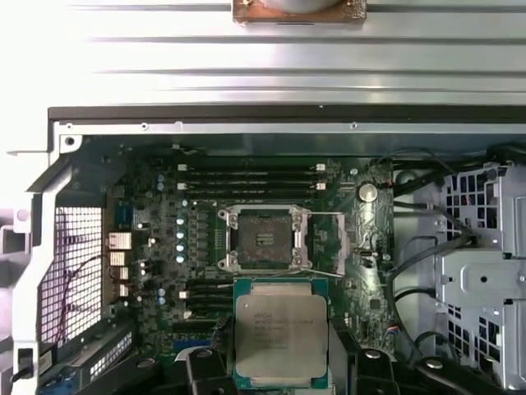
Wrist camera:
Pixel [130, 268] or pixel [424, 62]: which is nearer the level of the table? pixel [424, 62]
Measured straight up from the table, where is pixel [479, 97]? 0.0 cm
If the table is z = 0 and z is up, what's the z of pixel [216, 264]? 1.5 cm
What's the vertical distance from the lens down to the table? 37.7 cm
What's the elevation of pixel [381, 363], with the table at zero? 27.0 cm
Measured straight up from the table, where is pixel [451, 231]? 1.6 cm
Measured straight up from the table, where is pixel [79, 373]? 12.2 cm
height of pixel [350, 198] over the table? 1.6 cm
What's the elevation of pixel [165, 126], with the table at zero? 16.6 cm
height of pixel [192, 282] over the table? 1.9 cm
